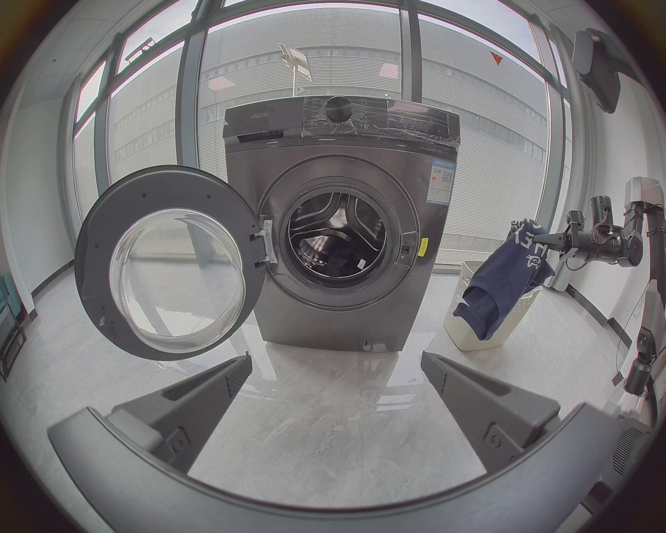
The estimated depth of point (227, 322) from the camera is 36 cm.
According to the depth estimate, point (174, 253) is 28 cm from the camera.
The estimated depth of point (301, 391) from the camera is 54 cm.
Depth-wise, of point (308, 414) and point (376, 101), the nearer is point (376, 101).
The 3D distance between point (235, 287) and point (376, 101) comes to 52 cm.
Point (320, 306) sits 59 cm from the camera.
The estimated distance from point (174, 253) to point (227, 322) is 18 cm.
